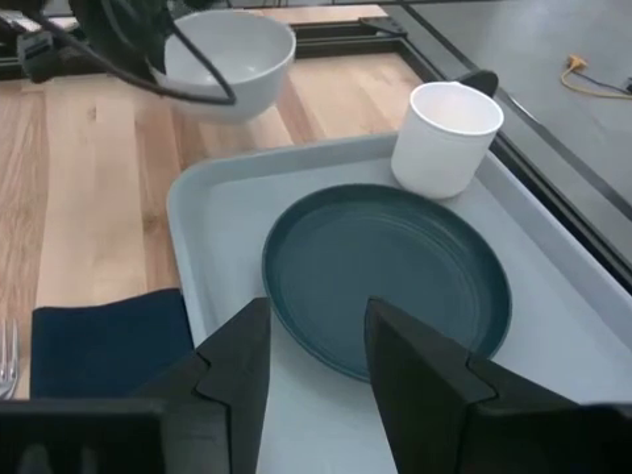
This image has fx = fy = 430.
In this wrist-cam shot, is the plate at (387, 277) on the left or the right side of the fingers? right
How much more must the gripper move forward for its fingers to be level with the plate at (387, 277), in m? around 0.24 m
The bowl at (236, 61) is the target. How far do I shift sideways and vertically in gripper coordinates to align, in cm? left 6 cm and up 7 cm
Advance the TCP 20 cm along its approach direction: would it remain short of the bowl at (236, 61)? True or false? true
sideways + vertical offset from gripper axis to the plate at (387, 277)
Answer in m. right 0.08 m and down 0.11 m
